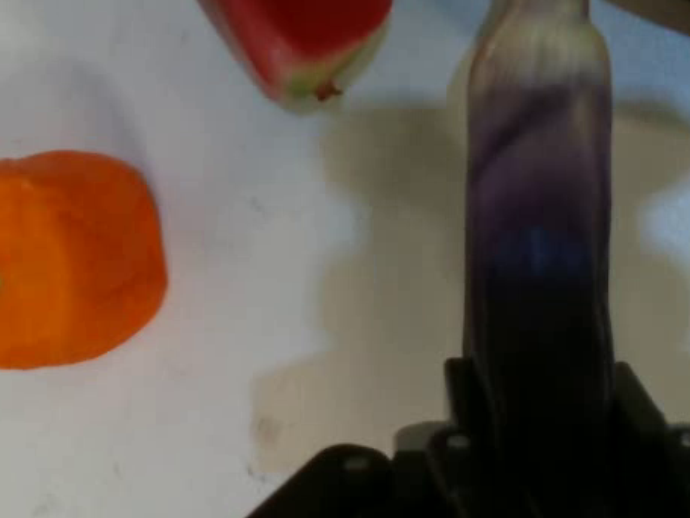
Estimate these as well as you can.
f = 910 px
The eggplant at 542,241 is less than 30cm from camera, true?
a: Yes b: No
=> a
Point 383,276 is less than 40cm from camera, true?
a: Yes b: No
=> a
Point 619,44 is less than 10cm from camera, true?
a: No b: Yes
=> a
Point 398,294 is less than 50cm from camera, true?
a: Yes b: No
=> a
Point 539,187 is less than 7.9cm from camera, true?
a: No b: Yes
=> a
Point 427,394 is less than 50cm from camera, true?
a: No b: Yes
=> b
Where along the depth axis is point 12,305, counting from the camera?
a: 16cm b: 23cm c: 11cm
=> b
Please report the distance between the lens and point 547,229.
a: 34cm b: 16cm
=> b
